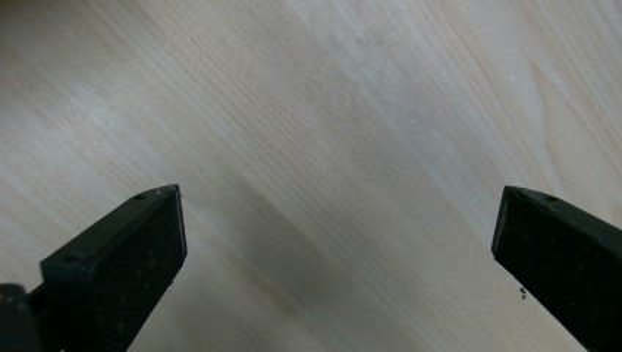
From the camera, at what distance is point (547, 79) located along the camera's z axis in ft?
0.474

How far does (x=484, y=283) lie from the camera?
152mm

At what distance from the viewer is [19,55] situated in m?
0.105

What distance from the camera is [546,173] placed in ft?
0.495

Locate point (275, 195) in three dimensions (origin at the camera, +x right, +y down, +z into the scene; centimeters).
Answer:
(-1.4, 0.8, 12.8)

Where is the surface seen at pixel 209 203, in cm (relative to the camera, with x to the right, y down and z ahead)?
(-3.9, 1.1, 12.3)

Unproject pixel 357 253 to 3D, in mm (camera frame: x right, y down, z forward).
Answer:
(20, 33, 137)

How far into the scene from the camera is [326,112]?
0.418ft

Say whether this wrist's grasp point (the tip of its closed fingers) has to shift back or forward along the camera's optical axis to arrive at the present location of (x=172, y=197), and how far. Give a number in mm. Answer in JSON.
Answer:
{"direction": "back", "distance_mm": 29}

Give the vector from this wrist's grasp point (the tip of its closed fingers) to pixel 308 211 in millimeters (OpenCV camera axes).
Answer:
(-10, 8, 19)

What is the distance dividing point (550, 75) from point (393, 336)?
5.50 inches

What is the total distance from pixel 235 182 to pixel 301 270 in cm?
4.6

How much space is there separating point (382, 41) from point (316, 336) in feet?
0.418

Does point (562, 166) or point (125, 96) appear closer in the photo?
point (125, 96)

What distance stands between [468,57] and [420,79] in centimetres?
2.4

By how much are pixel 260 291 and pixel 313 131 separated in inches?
2.72

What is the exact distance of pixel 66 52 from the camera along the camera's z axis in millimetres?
108

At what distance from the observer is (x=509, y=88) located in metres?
0.141

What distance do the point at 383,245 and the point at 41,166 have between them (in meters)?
0.133

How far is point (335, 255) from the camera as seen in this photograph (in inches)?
5.34

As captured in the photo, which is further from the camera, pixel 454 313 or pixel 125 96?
pixel 454 313

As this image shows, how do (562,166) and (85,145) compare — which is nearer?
(85,145)

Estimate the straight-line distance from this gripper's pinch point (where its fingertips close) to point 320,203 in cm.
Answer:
2.0

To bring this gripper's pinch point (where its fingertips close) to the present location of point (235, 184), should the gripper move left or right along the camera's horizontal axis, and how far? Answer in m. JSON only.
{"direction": "left", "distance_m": 0.038}

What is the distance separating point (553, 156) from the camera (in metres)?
0.150
